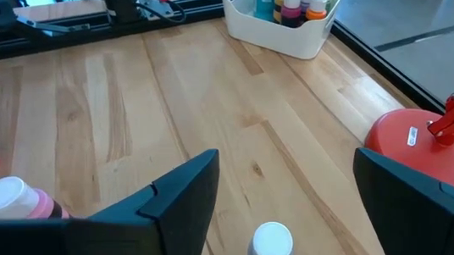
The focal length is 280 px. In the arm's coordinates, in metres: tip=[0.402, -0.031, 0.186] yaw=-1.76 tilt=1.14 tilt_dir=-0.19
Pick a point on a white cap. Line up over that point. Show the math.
White cap: at (273, 239)
Going straight down, the gripper lands at: (284, 250)
Offset right in the image ≈ -0.006 m
Offset up in the image ≈ 0.007 m
Image right, in the arm's axes = (cos(yaw), sin(yaw)) = (cos(-1.76), sin(-1.76)) = (-0.188, -0.982)
Image up, in the arm's axes = (-sin(yaw), cos(yaw)) = (0.982, -0.188)
Move = offset right * image right + offset up * image up = -0.006 * (-0.188, -0.982) + 0.007 * (0.982, -0.188) = (0.008, 0.005) m
Goal = tip + move = (0.402, -0.031) + (0.008, 0.005) = (0.410, -0.026) m
Length of the move = sqrt(0.008^2 + 0.005^2) = 0.009 m
Lined up before the move (within 0.02 m)? 0.009 < 0.02, so yes
